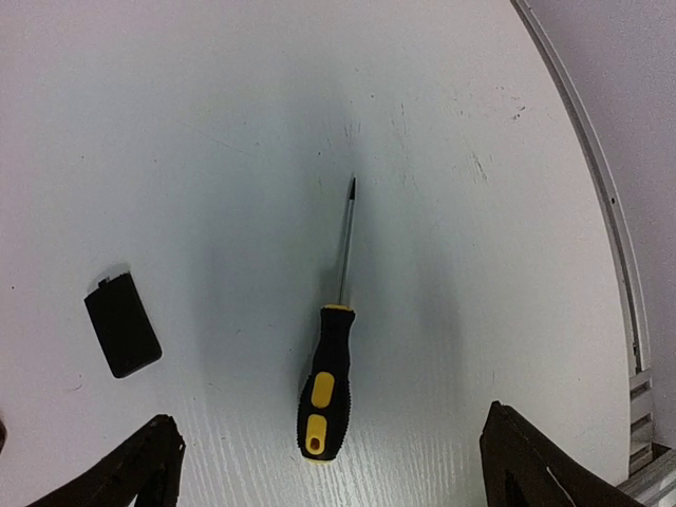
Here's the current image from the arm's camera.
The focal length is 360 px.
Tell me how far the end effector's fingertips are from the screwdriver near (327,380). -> about 8.1 centimetres
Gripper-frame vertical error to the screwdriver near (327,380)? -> 4.5 centimetres down
